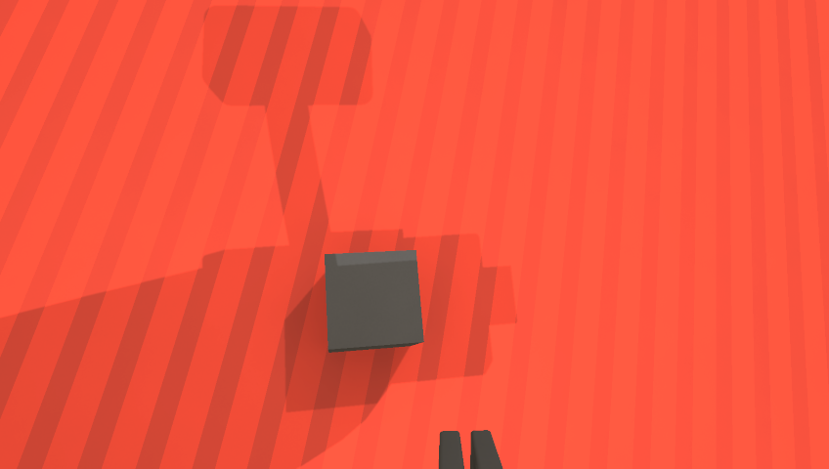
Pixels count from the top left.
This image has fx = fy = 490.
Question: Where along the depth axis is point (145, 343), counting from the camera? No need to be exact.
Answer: approx. 9 inches

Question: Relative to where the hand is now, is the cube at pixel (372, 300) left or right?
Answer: left

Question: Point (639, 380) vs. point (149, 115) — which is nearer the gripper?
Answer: point (639, 380)

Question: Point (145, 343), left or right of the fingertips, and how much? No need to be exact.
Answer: 5 inches left

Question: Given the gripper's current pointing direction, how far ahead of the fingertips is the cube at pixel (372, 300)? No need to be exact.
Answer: approx. 4 inches

